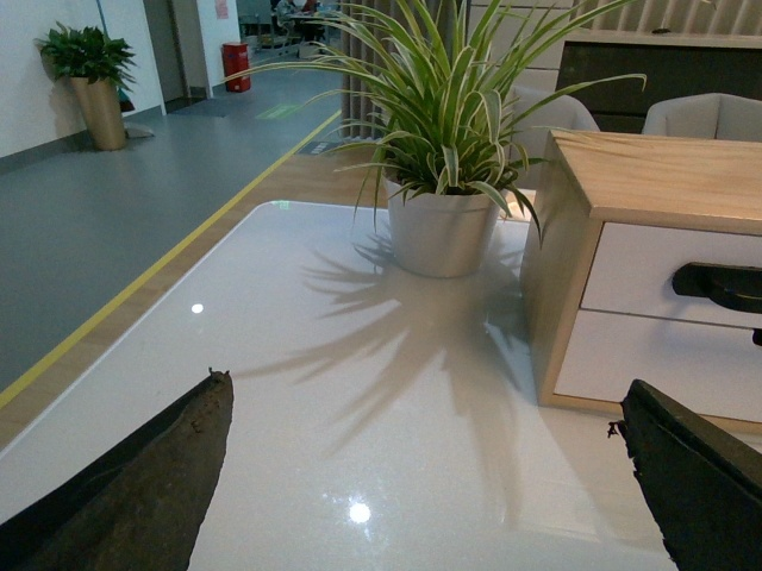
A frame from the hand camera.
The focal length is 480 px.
1. Exercise: find the lateral displacement from the fingertips to the handle located at (731, 286). [centimeters]
right: 25.4
2. After a 38 centimeters push forward along its pointing axis, is the end effector still shy of the drawer located at (636, 262)?
no
3. Find the left/right offset of the drawer located at (636, 262) relative to the tips of the gripper. [centimeters]
right: 19.5
4. Would the gripper still be short of the handle located at (731, 286) after advancing 50 centimeters in the direction it points?
no
